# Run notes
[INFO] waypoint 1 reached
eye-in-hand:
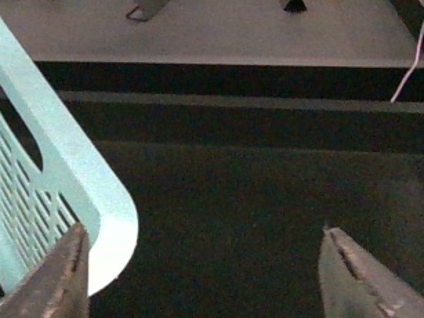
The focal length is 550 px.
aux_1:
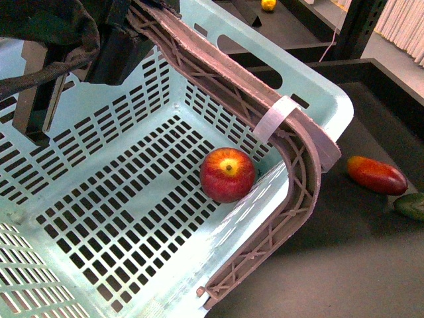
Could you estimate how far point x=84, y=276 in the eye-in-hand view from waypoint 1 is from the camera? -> about 88 mm
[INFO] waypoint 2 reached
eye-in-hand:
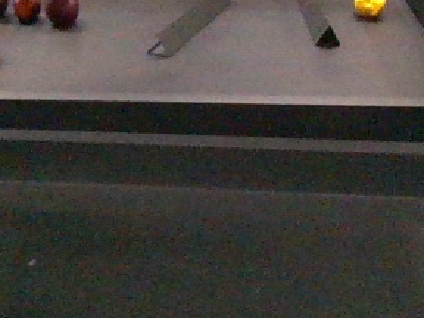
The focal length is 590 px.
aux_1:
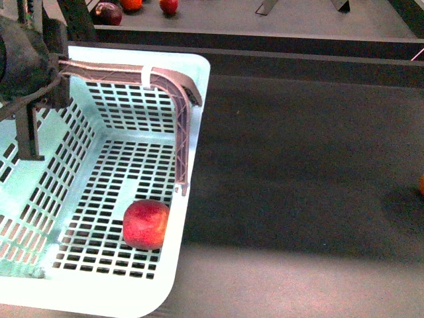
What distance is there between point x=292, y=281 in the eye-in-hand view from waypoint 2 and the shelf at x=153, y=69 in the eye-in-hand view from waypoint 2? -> about 570 mm
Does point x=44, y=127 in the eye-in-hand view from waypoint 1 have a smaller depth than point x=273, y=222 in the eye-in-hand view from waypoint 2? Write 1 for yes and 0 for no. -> 1
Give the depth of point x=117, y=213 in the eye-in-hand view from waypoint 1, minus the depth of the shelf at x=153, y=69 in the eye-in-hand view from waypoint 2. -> -843 mm
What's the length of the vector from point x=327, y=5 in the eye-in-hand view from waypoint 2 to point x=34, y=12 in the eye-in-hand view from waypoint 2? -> about 682 mm
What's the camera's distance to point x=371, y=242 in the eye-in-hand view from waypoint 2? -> about 704 mm
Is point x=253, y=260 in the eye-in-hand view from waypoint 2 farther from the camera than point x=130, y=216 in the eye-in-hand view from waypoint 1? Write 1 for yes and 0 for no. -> 1
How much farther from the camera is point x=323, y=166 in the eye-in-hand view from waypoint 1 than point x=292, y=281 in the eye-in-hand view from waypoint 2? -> 105 mm
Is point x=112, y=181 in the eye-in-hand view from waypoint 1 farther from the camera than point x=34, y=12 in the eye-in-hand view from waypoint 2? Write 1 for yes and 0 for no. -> 0
